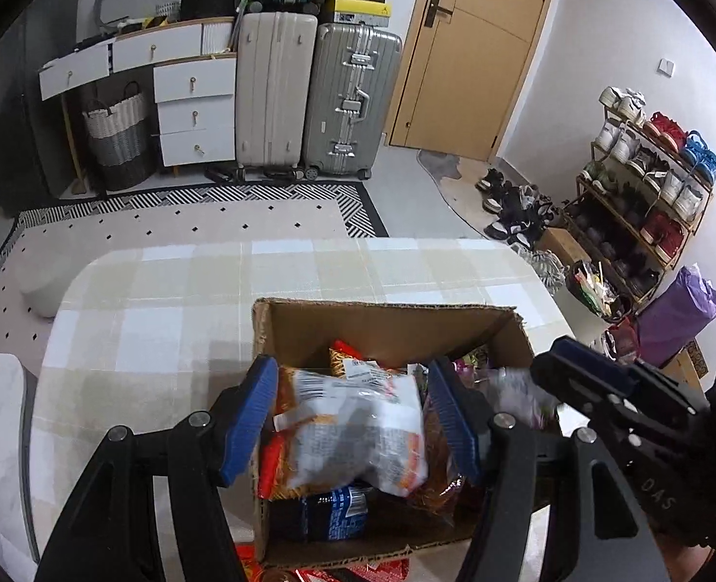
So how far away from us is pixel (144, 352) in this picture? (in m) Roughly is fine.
0.27 meters

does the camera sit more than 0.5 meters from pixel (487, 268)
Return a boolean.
false

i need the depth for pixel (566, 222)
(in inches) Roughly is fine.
67 inches

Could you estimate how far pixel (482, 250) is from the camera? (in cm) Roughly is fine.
44 centimeters

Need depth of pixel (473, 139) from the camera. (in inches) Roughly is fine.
96 inches

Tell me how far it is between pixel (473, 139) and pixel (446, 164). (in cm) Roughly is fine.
55 centimeters

